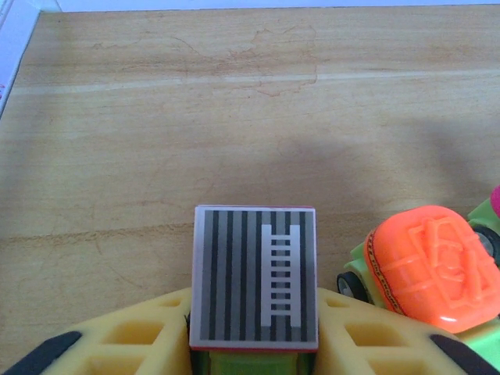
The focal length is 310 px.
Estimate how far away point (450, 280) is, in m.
0.069
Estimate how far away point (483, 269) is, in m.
0.070
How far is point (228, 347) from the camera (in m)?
0.063
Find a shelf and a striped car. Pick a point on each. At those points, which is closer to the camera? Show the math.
Shelf: pixel (234, 117), depth ≈ 13.3 cm
Striped car: pixel (254, 273), depth ≈ 6.7 cm
Comparison: 6.7 < 13.3
Closer to the camera: striped car
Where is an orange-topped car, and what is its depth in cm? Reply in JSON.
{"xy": [426, 266], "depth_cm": 7.1}
